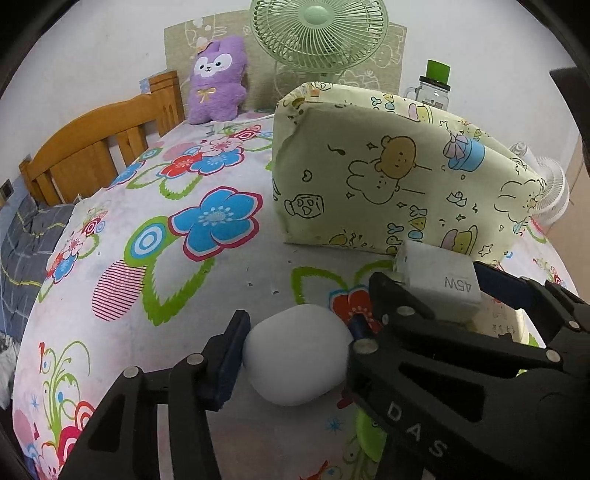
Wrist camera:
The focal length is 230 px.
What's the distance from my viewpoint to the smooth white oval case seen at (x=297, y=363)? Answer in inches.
Around 3.4 inches
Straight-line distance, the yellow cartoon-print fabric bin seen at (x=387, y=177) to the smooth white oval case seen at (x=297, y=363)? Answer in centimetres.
Around 10.0 centimetres
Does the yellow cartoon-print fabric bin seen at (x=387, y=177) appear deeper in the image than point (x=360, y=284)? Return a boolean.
False
